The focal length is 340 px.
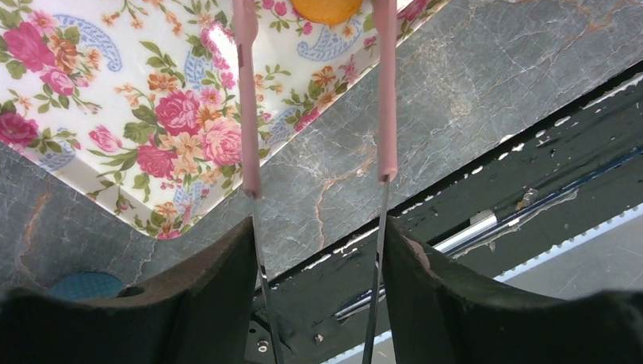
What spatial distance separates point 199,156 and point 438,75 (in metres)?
0.170

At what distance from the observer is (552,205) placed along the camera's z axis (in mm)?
275

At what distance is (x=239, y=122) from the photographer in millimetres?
227

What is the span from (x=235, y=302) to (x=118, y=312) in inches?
2.48

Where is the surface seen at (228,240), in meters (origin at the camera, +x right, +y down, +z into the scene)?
(-0.031, 0.019, 0.114)

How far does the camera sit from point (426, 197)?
0.270m

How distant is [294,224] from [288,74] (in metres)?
0.117

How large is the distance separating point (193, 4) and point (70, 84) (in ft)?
0.302

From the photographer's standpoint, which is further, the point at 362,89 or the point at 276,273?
the point at 276,273

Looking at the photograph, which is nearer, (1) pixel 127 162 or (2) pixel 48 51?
(2) pixel 48 51

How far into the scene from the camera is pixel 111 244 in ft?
0.893

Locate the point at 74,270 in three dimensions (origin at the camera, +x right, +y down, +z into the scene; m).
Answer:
(-0.205, 0.073, 0.282)

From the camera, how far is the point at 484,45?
8.48 inches

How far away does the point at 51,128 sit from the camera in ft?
0.722

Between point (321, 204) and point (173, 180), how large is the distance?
110 millimetres

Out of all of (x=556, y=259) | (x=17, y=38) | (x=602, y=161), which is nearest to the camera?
(x=17, y=38)

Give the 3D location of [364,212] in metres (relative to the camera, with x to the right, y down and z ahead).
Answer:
(0.034, 0.024, 0.272)

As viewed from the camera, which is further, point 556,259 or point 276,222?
point 556,259

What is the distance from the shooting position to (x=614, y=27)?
215 millimetres

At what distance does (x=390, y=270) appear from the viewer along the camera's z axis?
12.4 cm

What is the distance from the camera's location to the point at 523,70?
0.225 m

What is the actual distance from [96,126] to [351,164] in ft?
0.565

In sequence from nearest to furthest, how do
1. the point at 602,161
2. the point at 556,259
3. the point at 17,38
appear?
the point at 17,38 → the point at 602,161 → the point at 556,259
